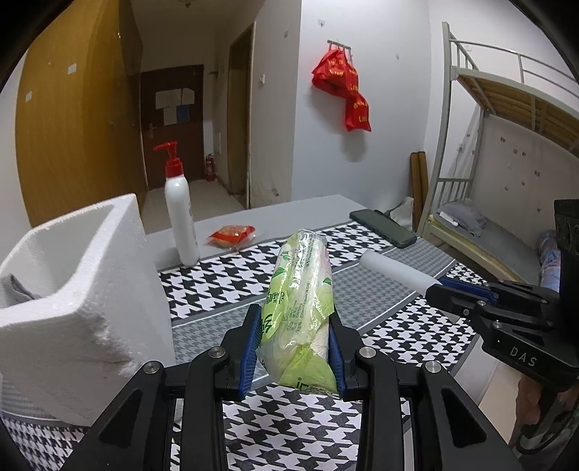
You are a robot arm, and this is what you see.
> What would you say the width of the green-white bag is?
(a) 3.5 cm
(b) 2.1 cm
(c) 5.6 cm
(d) 9.1 cm
a
> What's the straight distance from the white foam box located at x=111, y=280 over to the black phone located at x=379, y=223?
(a) 50.6 cm
(b) 102.7 cm
a
